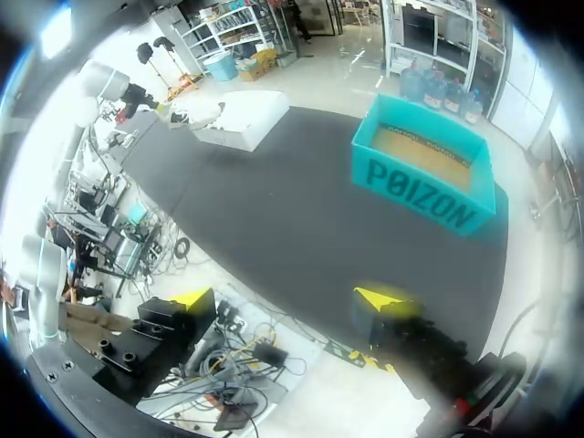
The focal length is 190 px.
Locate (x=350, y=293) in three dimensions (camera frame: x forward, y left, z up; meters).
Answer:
(0.423, -0.158, -0.173)

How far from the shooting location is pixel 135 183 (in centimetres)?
235.8

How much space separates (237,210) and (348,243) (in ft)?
1.154

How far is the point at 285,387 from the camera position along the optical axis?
32.93 inches

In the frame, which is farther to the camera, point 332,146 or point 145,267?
point 145,267

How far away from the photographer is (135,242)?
5.055 ft

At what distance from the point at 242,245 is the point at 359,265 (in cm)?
33.0

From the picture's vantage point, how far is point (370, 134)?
0.529 metres

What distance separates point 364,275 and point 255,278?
283mm

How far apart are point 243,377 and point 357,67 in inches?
149.19

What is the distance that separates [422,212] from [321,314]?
38.3cm

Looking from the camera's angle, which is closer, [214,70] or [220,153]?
[220,153]

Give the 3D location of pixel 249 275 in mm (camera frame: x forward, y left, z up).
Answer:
(511, 99, -148)

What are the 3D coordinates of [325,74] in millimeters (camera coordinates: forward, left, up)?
(2193, -588, 2171)

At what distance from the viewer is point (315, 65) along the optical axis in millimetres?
2402

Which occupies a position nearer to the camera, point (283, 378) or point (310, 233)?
point (310, 233)

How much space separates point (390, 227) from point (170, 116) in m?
0.783

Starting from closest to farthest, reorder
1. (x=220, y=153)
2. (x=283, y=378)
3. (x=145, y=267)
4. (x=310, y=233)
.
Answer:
1. (x=310, y=233)
2. (x=220, y=153)
3. (x=283, y=378)
4. (x=145, y=267)

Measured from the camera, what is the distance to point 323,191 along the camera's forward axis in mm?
550

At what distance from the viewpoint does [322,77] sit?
7.136ft

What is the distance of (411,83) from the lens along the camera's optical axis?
1381mm

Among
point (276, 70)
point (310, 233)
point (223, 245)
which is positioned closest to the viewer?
point (310, 233)

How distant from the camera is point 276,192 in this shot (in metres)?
0.591
